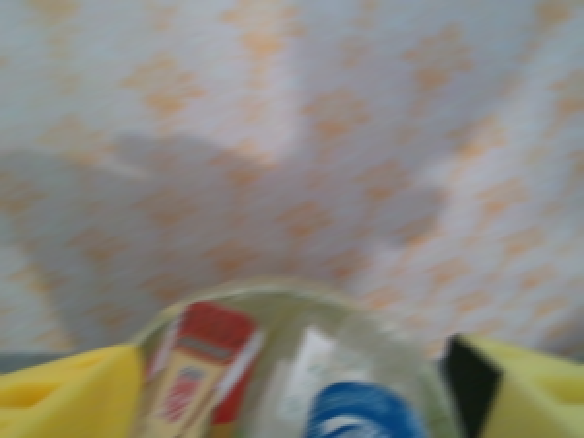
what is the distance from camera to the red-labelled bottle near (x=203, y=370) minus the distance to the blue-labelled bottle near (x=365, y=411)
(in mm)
Roughly 34mm.
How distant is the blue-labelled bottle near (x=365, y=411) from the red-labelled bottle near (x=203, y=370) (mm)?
~97mm
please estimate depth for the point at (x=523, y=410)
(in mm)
Maybe 62mm.
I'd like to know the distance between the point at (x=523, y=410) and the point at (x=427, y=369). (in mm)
Roughly 246mm.
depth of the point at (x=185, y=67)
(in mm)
Depth: 273mm.
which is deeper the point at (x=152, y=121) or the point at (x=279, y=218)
The point at (x=279, y=218) sits farther back.
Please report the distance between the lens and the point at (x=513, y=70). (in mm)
The point at (x=513, y=70) sits about 298mm away.
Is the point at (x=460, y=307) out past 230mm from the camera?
yes
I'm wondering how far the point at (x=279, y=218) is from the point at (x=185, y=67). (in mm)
Straight line: 174mm.
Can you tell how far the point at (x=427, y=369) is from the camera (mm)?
I'd say 282mm.
